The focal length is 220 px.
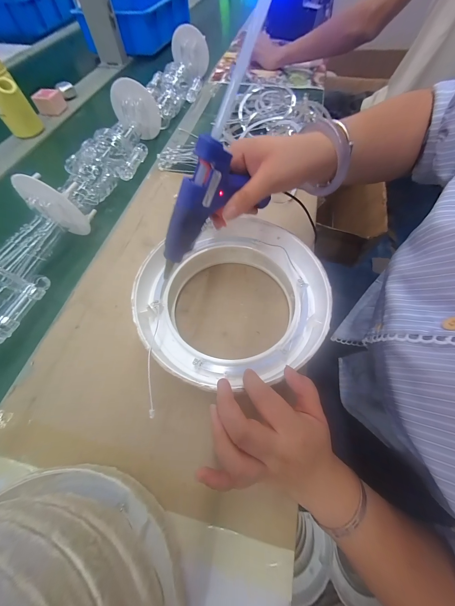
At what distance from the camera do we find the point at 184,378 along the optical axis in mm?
201

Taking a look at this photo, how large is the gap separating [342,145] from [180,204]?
0.17m

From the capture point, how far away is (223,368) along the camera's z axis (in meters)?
0.23

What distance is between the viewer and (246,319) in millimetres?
295

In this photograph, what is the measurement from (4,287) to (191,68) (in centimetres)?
73.8

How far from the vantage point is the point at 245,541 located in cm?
19.6

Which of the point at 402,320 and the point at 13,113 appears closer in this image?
the point at 402,320

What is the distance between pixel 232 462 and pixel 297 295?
0.18 m

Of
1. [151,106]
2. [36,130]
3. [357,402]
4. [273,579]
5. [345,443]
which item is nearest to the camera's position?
[273,579]

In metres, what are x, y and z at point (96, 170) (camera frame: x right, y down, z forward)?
(-0.223, -0.227, 0.369)

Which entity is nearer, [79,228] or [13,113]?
[79,228]

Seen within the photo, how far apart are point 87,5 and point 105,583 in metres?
1.12

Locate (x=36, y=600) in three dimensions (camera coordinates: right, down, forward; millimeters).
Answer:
(-85, 132, 95)

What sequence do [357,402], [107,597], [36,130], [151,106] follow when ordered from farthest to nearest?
[36,130], [151,106], [357,402], [107,597]

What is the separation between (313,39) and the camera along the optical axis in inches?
21.93

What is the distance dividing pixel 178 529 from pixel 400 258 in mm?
344

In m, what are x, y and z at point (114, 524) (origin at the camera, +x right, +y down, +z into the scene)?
(-0.085, 0.167, 0.163)

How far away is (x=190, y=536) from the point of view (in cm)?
19.7

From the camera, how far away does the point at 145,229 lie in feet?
1.22

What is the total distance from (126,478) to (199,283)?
0.762 ft

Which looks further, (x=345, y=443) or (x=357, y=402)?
(x=357, y=402)

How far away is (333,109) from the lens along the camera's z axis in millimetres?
780

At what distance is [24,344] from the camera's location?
0.982ft
